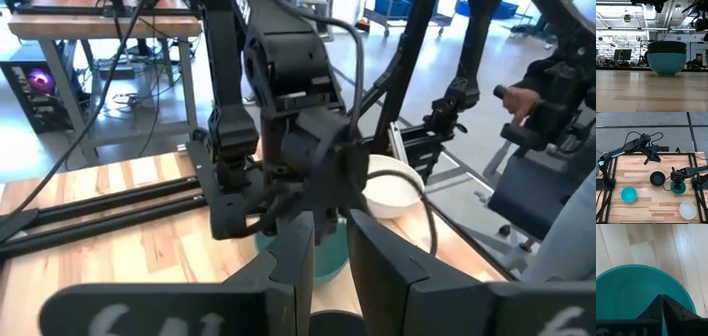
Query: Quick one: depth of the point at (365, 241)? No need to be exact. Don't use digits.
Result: eight centimetres
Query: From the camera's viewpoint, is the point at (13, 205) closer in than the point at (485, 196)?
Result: yes
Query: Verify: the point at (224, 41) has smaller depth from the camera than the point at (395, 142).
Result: yes
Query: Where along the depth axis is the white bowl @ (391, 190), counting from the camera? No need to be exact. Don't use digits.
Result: sixty-three centimetres
